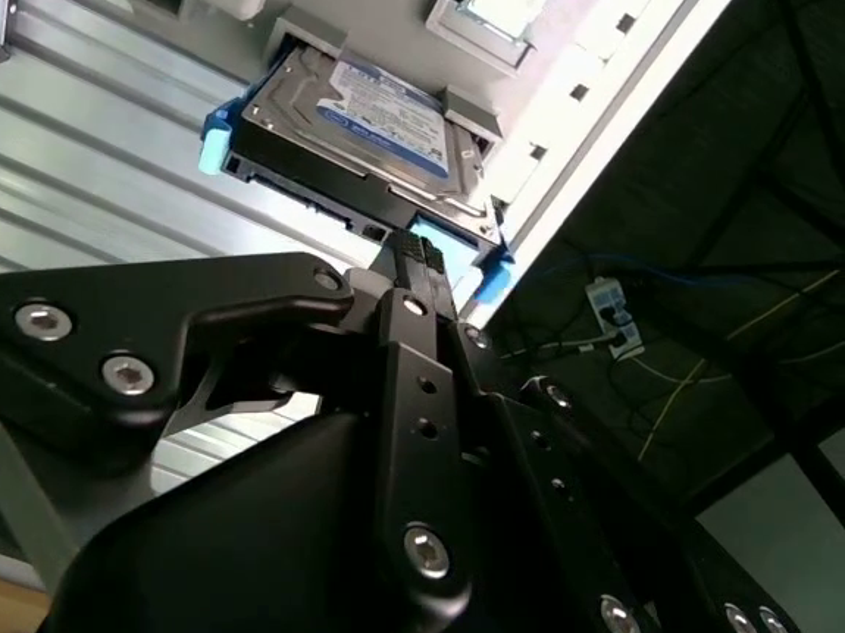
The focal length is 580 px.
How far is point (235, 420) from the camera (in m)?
0.491
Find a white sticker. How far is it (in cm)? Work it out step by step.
Position in the image: (382, 109)
Opposite edges: (330, 82), (446, 143)
Size in the image = √((446 - 330)² + (143 - 82)²) = 131 px
Real size ≈ 5.8 cm
Depth = focal length × real size / size in the image = 580 × 5.8 / 131 = 25.7 cm
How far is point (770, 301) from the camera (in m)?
1.309
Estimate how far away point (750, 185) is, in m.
1.170
